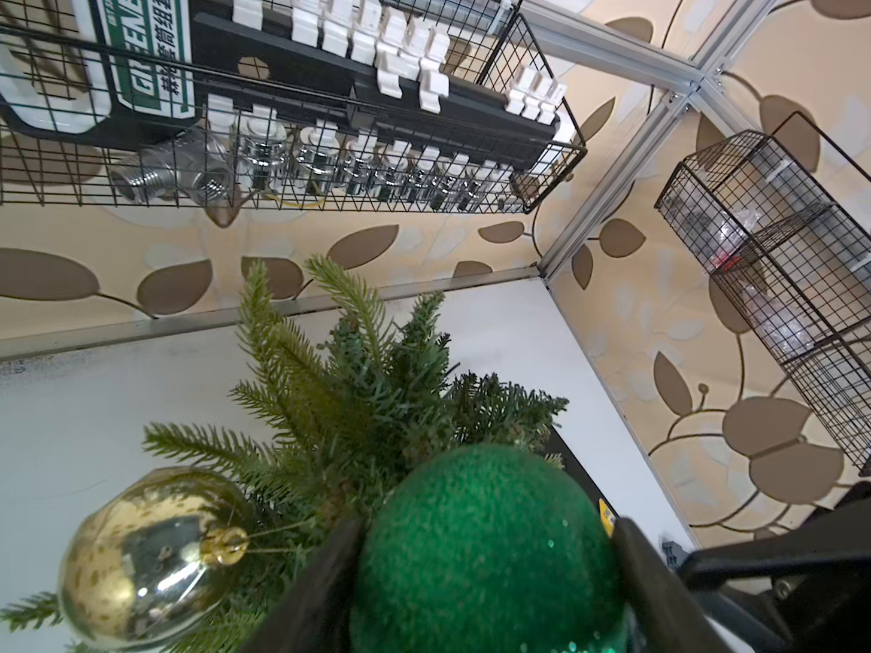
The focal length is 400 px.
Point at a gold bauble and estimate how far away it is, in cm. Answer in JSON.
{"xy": [145, 557], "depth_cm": 13.8}
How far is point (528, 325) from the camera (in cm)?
76.0
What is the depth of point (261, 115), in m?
0.226
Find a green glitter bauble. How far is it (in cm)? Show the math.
Position in the image: (488, 550)
Opposite edges: (359, 558), (616, 558)
Apparent span = 616 - 359 = 257 px
Actual span ≈ 4.8 cm
Depth = focal length × actual span / apparent span = 400 × 4.8 / 257 = 7.5 cm
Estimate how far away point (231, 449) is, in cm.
17.5
